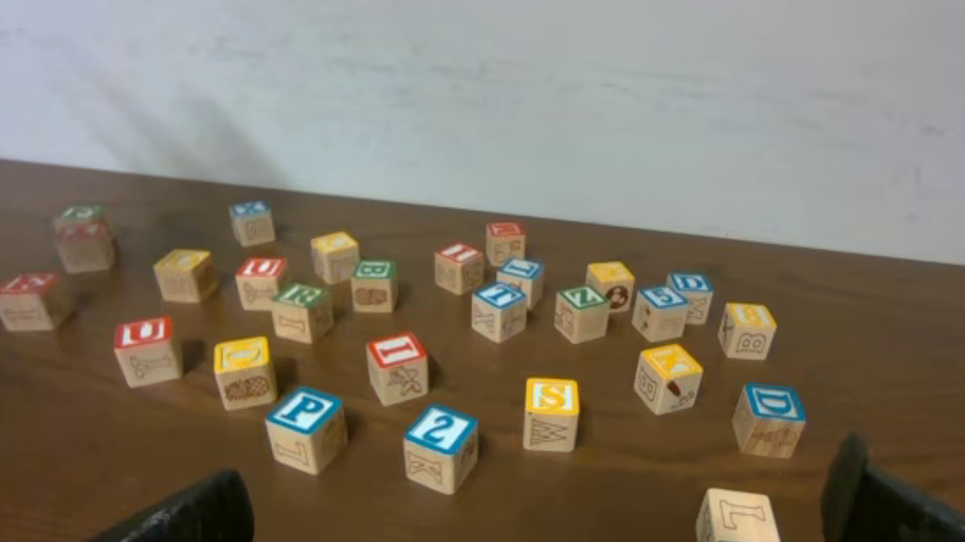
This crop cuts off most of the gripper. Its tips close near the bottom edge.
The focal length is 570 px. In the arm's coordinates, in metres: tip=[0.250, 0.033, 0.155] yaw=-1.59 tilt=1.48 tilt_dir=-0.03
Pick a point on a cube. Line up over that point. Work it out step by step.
Cube: at (443, 437)
Where the gripper would land: below the picture
Gap right in the picture: about -0.042 m
Gap up in the picture: about 0.156 m
Picture right, in the arm's axes = (cos(yaw), sin(yaw)) = (cos(-1.59), sin(-1.59)) = (-0.019, -1.000)
Picture up, in the arm's axes = (-sin(yaw), cos(yaw)) = (1.000, -0.019)
Move = gap right * picture right + gap up * picture up = -0.042 * (-0.019, -1.000) + 0.156 * (1.000, -0.019) = (0.157, 0.039) m
Goal = tip + move = (0.250, 0.033) + (0.157, 0.039) = (0.407, 0.072) m
Length of the move = sqrt(0.157^2 + 0.039^2) = 0.162 m
Already lined up (within 0.02 m)? 0.162 >= 0.02, so no
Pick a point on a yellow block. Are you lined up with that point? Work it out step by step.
Yellow block: at (241, 353)
Where the gripper would land: below the picture
Gap right in the picture: about -0.171 m
Gap up in the picture: about 0.218 m
Picture right, in the arm's axes = (cos(yaw), sin(yaw)) = (cos(-1.59), sin(-1.59)) = (-0.019, -1.000)
Picture up, in the arm's axes = (-sin(yaw), cos(yaw)) = (1.000, -0.019)
Move = gap right * picture right + gap up * picture up = -0.171 * (-0.019, -1.000) + 0.218 * (1.000, -0.019) = (0.221, 0.167) m
Goal = tip + move = (0.250, 0.033) + (0.221, 0.167) = (0.471, 0.200) m
Length of the move = sqrt(0.221^2 + 0.167^2) = 0.277 m
Lined up (within 0.02 m)? 0.277 >= 0.02, so no
